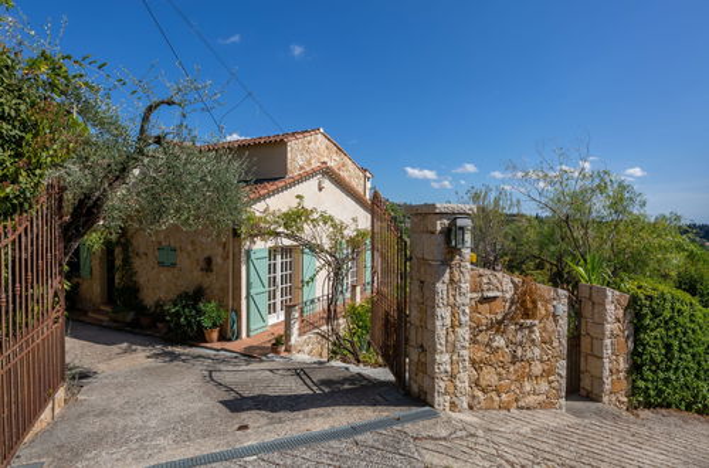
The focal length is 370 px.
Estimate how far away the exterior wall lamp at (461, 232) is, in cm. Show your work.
Edge pixels: (460, 216), (460, 249)
True span ~ 38.6 cm
Apparent span = 249 - 216 = 33 px
Depth = focal length * true span / apparent span = 370 * 38.6 / 33 = 432.8 cm
